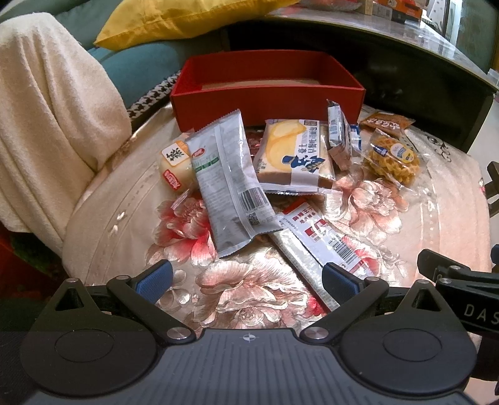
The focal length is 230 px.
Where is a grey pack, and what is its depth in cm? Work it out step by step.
Pixel: (228, 184)
Endpoints: (201, 194), (256, 174)
Size in the image = √((256 - 201)² + (194 - 174)²) = 59 px
Physical size ≈ 6.0 cm
Depth = focal length · physical size / size in the image = 230 · 6.0 / 59 = 23.4 cm
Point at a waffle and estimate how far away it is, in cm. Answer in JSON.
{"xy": [390, 159], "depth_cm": 24.5}
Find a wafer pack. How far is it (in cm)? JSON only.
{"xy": [338, 137], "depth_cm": 22.6}
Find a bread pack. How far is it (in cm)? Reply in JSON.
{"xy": [293, 156], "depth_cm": 23.5}
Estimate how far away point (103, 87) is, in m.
0.239
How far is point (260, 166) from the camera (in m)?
0.237
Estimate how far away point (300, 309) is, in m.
0.186
